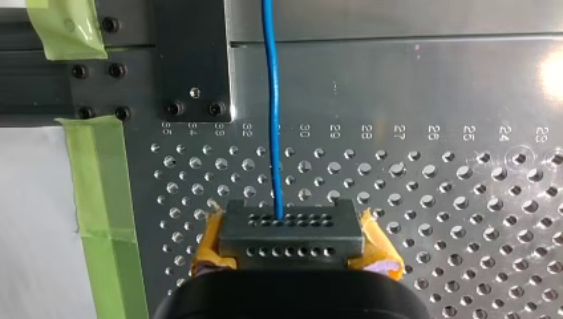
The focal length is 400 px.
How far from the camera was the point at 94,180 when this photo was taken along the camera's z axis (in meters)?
0.309

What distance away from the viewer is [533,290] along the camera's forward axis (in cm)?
26.1

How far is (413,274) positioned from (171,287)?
187mm

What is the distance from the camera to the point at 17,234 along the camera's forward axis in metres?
0.343

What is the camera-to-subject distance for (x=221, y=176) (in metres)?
0.285

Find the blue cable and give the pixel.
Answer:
(271, 100)

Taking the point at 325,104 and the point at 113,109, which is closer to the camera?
the point at 325,104

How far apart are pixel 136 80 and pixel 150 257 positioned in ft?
0.451

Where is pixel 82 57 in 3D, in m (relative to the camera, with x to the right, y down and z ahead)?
(-0.140, -0.079, 0.282)

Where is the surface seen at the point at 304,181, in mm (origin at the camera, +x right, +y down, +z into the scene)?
(15, 7, 273)

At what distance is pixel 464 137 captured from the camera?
244 millimetres

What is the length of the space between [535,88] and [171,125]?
22.9cm

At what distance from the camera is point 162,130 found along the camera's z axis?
0.285 metres

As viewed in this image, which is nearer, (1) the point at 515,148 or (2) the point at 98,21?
(1) the point at 515,148

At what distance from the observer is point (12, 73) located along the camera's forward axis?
30.7cm

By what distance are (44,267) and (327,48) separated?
0.299 metres

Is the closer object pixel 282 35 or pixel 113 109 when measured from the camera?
pixel 282 35

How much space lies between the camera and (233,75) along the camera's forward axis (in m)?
0.262
